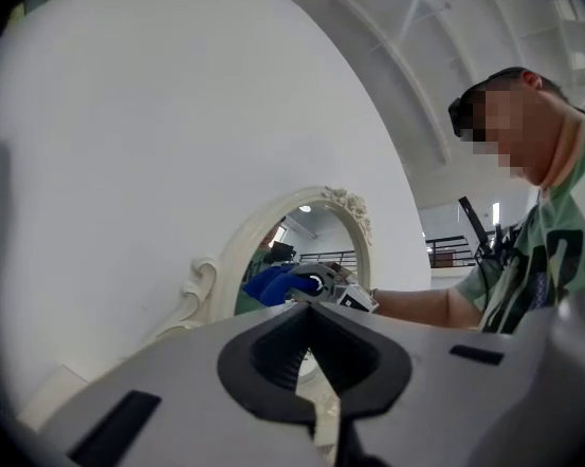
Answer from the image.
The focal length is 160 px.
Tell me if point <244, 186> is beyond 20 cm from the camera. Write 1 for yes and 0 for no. 1
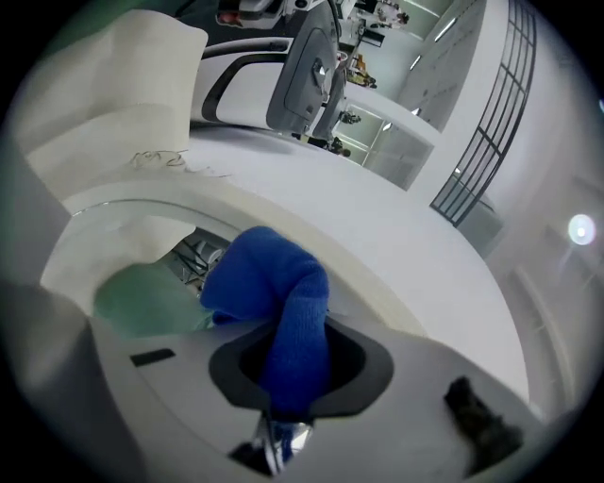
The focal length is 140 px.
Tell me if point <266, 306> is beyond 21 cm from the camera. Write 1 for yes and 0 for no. 0
